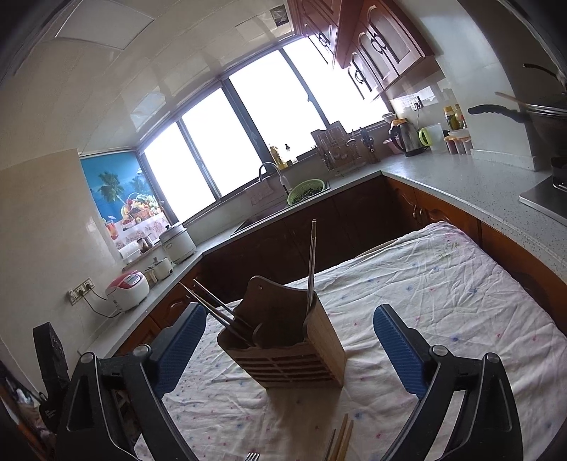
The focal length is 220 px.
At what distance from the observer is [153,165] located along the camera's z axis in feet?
7.112

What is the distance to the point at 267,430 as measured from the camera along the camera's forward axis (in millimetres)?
234

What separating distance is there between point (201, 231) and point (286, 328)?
7.088ft

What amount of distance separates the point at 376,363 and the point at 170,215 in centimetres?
262.0

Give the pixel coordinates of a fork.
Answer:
[252, 456]

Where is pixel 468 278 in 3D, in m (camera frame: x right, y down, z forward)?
(0.325, 0.064, 0.290)

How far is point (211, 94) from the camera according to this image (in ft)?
5.893

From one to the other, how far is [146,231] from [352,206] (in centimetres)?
198.9

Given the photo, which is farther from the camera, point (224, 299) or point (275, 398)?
point (224, 299)

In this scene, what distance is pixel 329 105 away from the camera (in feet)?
5.657

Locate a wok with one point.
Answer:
[546,117]

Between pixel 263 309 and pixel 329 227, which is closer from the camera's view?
pixel 263 309

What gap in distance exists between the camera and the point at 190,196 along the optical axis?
227.2cm

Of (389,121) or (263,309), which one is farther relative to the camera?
(389,121)

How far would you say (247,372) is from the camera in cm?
30.3

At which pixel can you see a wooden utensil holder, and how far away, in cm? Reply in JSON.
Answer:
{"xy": [287, 348], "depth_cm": 24.6}

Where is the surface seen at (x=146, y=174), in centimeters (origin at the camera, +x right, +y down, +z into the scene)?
(-171.3, -83.2, 213.7)

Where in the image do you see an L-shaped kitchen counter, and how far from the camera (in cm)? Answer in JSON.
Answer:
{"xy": [460, 184], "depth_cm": 49.5}

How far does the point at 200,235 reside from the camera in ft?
7.341

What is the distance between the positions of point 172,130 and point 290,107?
1345 mm

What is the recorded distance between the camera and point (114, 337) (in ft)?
2.596
